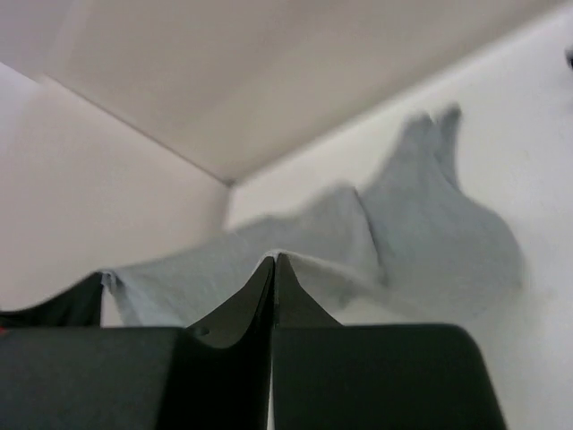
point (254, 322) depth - 8 cm
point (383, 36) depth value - 64 cm
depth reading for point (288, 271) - 12 cm
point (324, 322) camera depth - 8 cm
